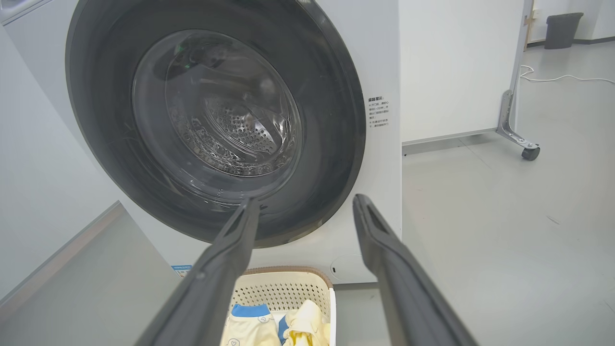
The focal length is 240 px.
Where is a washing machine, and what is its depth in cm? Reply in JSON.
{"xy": [225, 97], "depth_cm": 42.0}
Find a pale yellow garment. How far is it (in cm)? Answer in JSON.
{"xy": [308, 332], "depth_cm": 44.2}
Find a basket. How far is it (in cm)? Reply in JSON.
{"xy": [276, 286], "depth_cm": 58.1}
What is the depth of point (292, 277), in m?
0.56
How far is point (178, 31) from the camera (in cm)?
33.2
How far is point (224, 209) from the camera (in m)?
0.49
